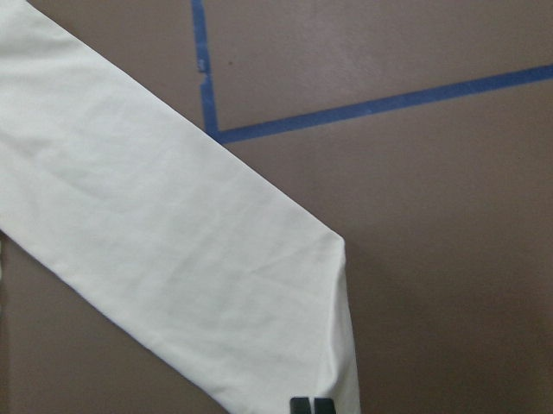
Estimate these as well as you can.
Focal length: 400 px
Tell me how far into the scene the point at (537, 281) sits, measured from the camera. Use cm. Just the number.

23.5

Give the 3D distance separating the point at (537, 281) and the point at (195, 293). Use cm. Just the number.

20.9

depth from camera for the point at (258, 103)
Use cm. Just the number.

28.6

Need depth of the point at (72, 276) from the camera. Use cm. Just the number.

27.8

